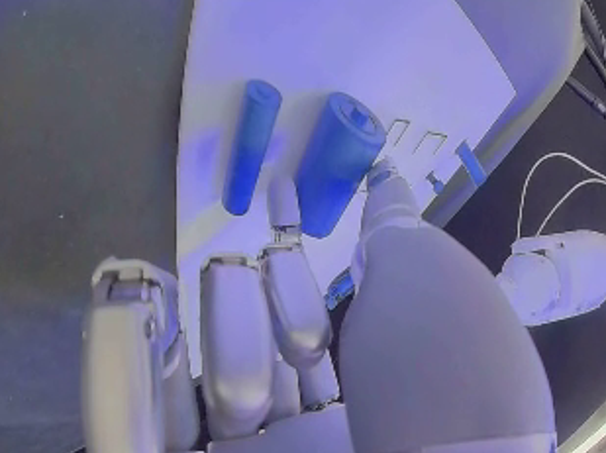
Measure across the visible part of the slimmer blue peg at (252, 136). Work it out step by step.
True size ≈ 4.9 cm
Opposite edges: (233, 214), (266, 83)
Size in pixels = √((266 - 233)² + (214 - 83)²) = 135 px
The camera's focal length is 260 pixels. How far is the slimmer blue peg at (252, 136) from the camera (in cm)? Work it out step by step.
Depth = focal length · true size / size in pixels = 260 · 4.9 / 135 = 9.4 cm
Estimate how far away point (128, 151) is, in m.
0.076
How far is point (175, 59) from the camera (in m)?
0.067
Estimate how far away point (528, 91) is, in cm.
32.3
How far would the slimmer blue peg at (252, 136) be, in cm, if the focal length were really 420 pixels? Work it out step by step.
Depth = focal length · true size / size in pixels = 420 · 4.9 / 135 = 15.2 cm
